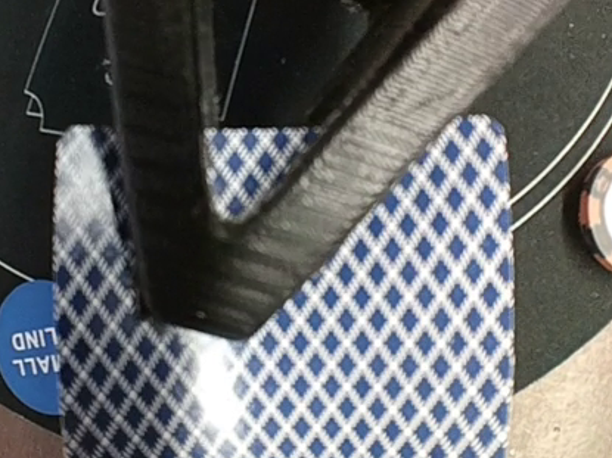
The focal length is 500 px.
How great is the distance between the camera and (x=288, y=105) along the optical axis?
157 millimetres

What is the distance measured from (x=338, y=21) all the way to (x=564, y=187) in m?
0.093

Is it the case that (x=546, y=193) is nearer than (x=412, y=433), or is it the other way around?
(x=412, y=433)

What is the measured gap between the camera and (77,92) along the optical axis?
16.6cm

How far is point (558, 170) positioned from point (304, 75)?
0.089 m

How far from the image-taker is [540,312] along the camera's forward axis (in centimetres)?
14.3

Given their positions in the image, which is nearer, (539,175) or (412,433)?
(412,433)

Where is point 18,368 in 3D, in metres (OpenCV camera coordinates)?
(-0.104, 0.052, 0.155)

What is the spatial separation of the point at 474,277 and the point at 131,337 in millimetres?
45

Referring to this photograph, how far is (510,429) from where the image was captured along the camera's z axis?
0.142 metres

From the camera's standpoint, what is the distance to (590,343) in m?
0.142

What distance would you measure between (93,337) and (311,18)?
134 mm

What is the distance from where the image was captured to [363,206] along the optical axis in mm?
57

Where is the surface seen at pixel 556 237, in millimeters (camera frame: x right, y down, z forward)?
(79, 3, 144)

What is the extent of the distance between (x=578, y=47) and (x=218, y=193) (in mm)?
150

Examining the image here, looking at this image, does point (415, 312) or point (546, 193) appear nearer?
point (415, 312)

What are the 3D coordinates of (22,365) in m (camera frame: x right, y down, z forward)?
(-0.102, 0.051, 0.155)

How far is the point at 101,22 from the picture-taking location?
169 millimetres

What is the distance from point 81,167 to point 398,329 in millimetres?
47

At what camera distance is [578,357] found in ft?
0.467

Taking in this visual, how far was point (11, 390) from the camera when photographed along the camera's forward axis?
159 millimetres
